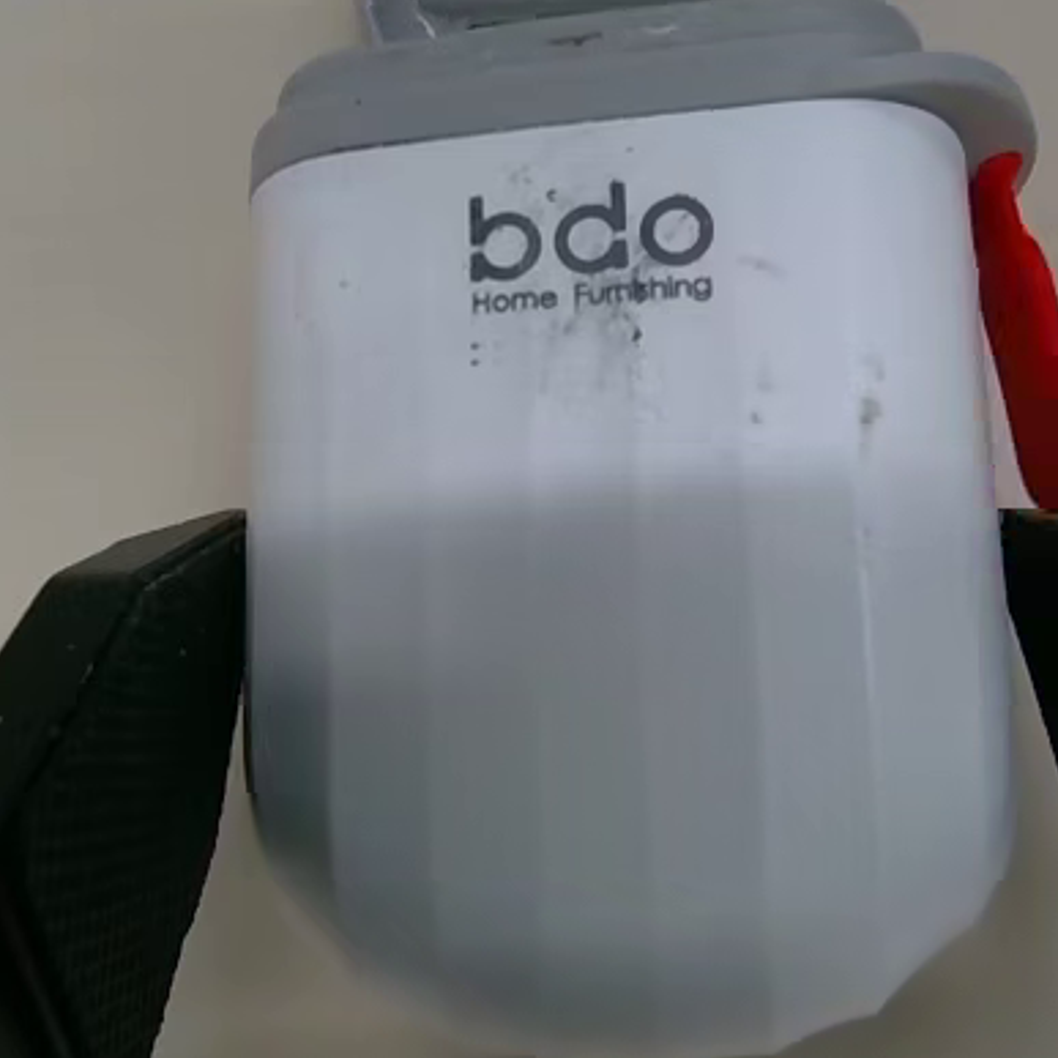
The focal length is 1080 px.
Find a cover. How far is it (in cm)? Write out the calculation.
Position in the image: (605, 56)
Edges: (283, 95), (1010, 77)
Span in the image = √((1010 - 283)² + (95 - 77)²) = 727 px
Real span ≈ 6.2 cm
Depth = focal length × real span / span in the image = 1080 × 6.2 / 727 = 9.2 cm
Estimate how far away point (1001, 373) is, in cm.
9.4
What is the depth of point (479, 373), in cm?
8.2
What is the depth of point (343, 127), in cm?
9.0
